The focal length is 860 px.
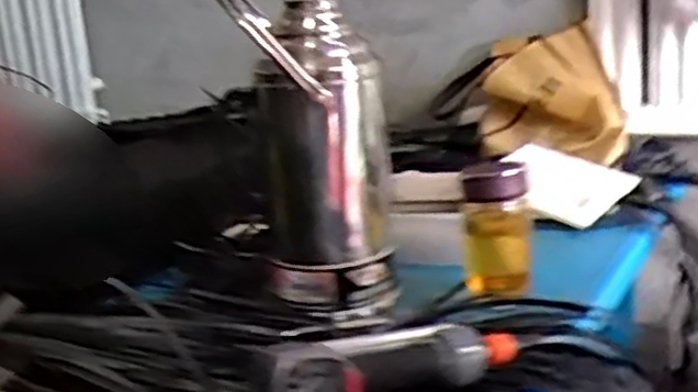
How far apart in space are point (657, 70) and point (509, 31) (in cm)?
27.2

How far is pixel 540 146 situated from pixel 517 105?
0.105 m

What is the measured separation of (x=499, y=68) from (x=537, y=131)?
12.4 cm

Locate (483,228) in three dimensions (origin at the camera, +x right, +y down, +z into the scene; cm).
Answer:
(15.0, 3.7, 95.5)

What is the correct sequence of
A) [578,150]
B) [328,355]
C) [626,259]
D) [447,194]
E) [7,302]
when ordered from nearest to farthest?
[7,302] < [328,355] < [626,259] < [447,194] < [578,150]

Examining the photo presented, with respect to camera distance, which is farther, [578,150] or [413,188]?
[578,150]

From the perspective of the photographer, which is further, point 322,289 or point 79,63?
point 79,63

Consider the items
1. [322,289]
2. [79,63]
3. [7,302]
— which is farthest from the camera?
[79,63]

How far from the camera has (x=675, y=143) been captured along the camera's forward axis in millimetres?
1408

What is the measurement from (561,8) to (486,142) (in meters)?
0.308

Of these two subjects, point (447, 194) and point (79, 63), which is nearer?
point (447, 194)

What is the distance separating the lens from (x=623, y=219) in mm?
1189

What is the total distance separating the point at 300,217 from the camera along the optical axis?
99.5 centimetres

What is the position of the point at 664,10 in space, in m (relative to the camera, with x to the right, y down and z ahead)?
(0.514, -0.302, 1.380)

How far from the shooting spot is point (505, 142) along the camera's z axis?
4.633ft

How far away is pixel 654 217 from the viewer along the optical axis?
48.03 inches

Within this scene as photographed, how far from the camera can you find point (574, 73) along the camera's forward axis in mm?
1349

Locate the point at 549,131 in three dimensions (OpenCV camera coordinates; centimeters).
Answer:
(33.0, -10.7, 140.3)

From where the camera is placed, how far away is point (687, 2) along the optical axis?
1.260 meters

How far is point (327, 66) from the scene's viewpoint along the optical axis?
0.930m

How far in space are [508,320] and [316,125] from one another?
11.68 inches

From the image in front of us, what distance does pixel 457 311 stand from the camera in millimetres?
935

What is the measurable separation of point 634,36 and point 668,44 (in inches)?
2.21
